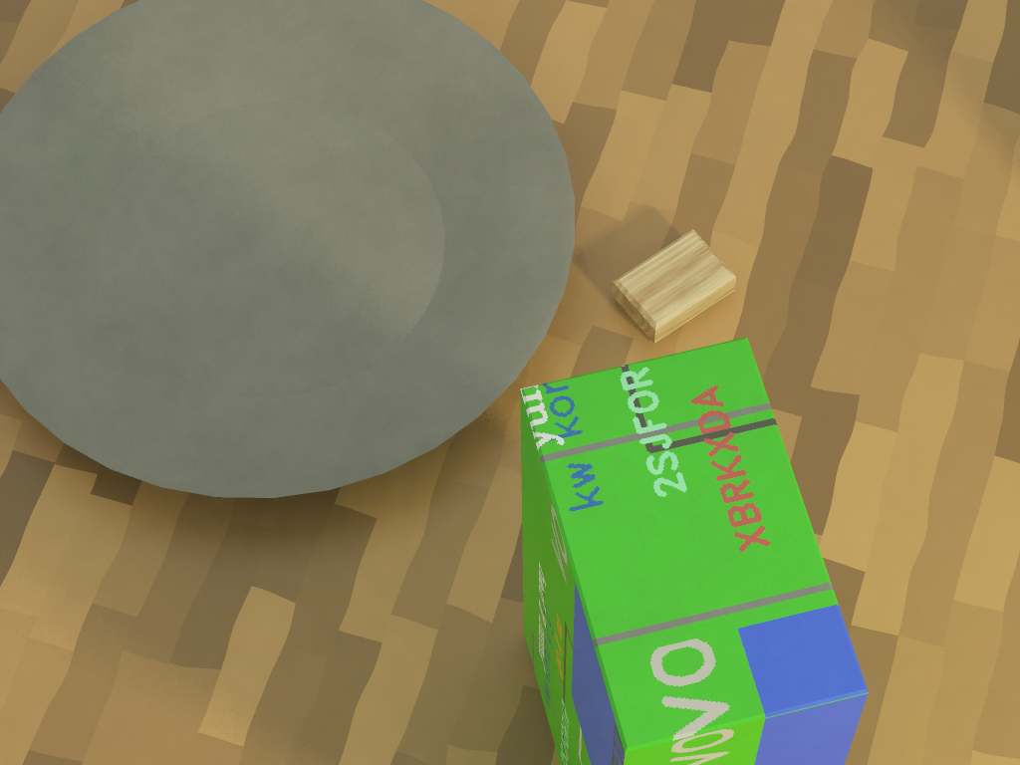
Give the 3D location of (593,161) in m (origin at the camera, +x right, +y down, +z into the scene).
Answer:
(0.029, -0.076, 0.843)

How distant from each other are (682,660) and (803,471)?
0.21m

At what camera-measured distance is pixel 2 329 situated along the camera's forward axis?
2.605ft

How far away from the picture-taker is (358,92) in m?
0.85

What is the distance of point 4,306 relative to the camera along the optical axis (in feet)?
2.62

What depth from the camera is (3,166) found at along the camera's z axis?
0.82 m

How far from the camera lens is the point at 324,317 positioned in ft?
2.66

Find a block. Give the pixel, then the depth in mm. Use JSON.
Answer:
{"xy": [673, 286], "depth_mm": 806}

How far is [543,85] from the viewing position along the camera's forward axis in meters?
0.86

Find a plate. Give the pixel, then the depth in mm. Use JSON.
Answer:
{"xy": [275, 239], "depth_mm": 825}

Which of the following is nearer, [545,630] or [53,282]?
[545,630]

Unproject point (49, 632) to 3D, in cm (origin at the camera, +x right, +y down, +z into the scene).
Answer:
(-14.4, 7.8, 76.4)

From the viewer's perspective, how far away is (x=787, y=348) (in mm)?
809

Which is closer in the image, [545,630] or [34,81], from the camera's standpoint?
[545,630]

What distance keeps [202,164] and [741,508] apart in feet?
1.01

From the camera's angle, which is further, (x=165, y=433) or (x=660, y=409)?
(x=165, y=433)

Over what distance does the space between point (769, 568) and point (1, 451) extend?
0.30 m

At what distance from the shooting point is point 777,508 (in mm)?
601

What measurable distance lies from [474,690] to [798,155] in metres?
0.22
